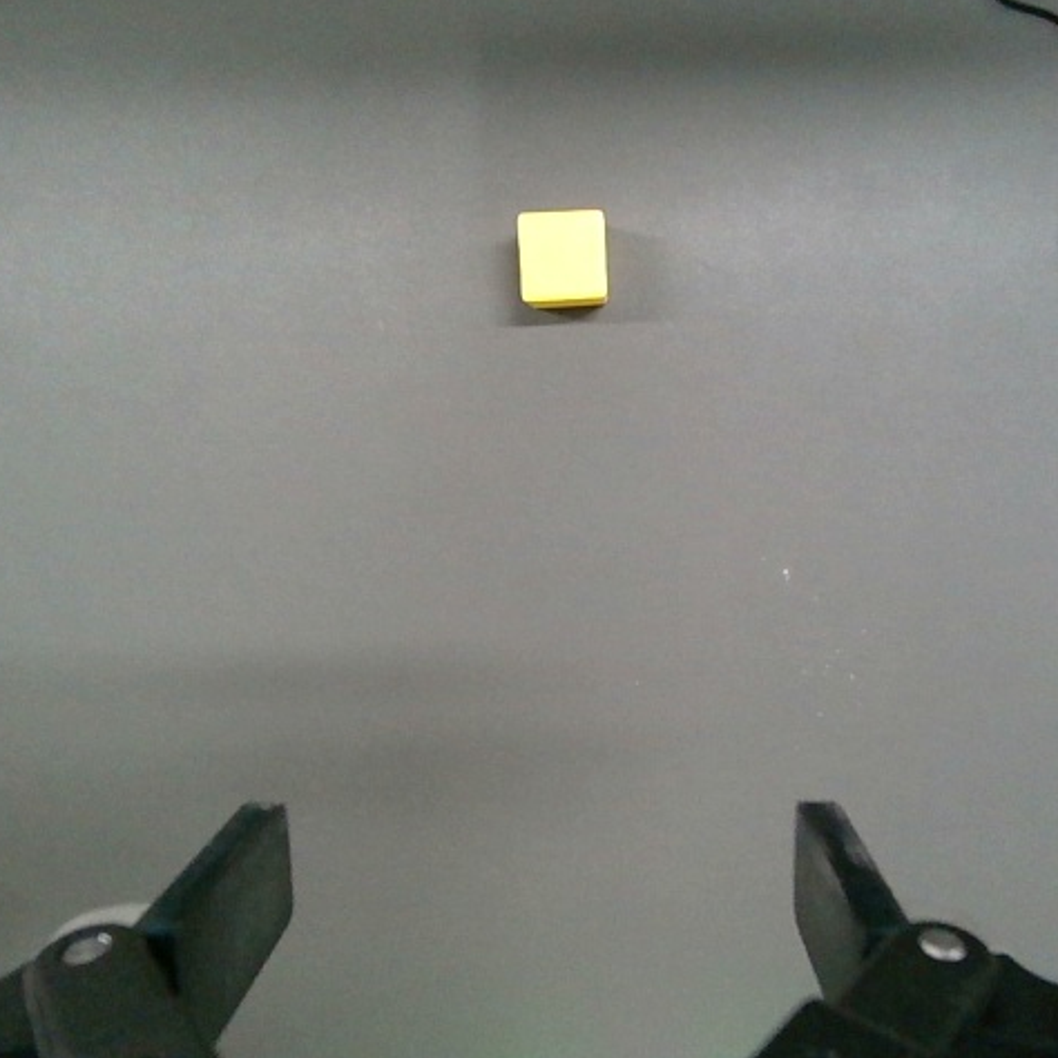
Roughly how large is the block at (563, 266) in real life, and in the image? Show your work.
Actual span ≈ 5.5 cm
Edge pixels: (561, 211), (565, 309)
Span in pixels = √((565 − 561)² + (309 − 211)²) = 98 px
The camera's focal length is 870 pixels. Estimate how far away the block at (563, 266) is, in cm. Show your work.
Distance from the camera = focal length × actual span ÷ span in pixels = 870 × 5.5 ÷ 98 = 48.8 cm
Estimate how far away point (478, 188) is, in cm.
54.2
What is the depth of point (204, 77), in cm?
53.7
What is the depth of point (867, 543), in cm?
56.7
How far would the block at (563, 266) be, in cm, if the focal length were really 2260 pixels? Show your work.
Distance from the camera = focal length × actual span ÷ span in pixels = 2260 × 5.5 ÷ 98 = 126.8 cm
